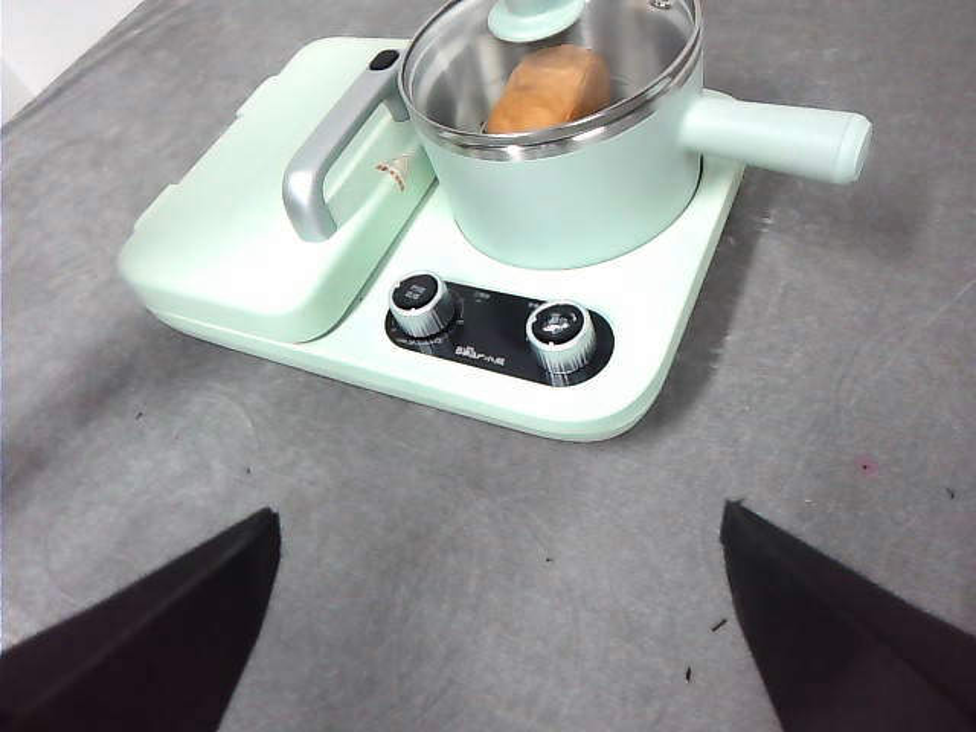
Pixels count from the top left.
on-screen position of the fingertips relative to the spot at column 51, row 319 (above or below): below
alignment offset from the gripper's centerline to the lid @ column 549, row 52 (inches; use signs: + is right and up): (1.0, 3.7)
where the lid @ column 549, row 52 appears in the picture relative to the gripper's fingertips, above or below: above
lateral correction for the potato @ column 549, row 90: right
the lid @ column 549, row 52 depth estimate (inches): 14.2
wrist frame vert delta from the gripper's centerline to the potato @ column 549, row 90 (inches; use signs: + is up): 2.9
